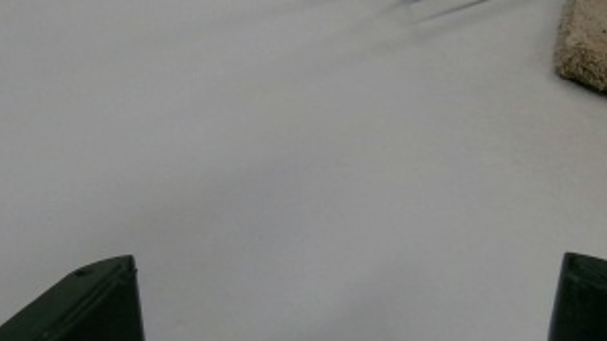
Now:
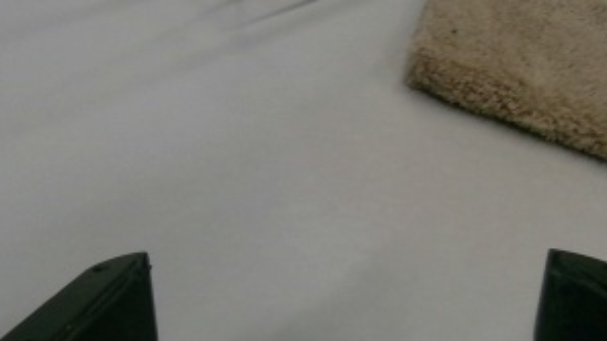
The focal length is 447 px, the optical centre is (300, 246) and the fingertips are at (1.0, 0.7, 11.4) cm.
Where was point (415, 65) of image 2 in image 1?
[571, 57]
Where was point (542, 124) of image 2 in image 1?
out of view
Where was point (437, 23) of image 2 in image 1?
[588, 24]
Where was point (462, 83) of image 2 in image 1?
out of view
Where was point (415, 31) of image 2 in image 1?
[566, 30]
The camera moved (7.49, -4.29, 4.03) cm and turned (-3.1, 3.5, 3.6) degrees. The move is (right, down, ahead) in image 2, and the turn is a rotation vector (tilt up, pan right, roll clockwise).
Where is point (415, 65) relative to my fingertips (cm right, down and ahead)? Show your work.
Same point in image 1: (571, 57)
Lens distortion: small
Without the rotation = (571, 57) rotated by (3.1, -3.5, -3.6) degrees = (528, 19)
Shift in x = 528 - 415 = 113 px
Pixels from centre = 528 - 300 = 228 px
Depth = (focal length · move right - pixels from centre · move ahead) / shift = (447 · 7.49 - 228 · 4.03) / 113 = (3348.03 - 918.84) / 113 = 2429.19 / 113 = 21.5 cm
Right of the camera = (x - centre x) · depth / focal length = (415 - 300) · 21.5 / 447 = 5.5 cm
Down from the camera = (y - centre y) · depth / focal length = (65 - 246) · 21.5 / 447 = -8.7 cm
Offset = (right, down, depth) - fingertips = (5.5, -8.7, 21.5) - (1.0, 0.7, 11.4) = (4.5, -9.4, 10.1) cm
Between the fingers? no
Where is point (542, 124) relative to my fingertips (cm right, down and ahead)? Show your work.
Same point in image 1: out of view, so can't triangulate
Depth by eye ≈ 20.5 cm
Right of the camera = (x - centre x) · depth / focal length = (542 - 300) · 20.5 / 447 = 11.1 cm
Down from the camera = (y - centre y) · depth / focal length = (124 - 246) · 20.5 / 447 = -5.6 cm
Offset = (right, down, depth) - fingertips = (11.1, -5.6, 20.5) - (1.0, 0.7, 11.4) = (10.1, -6.3, 9.1) cm
Between the fingers? no
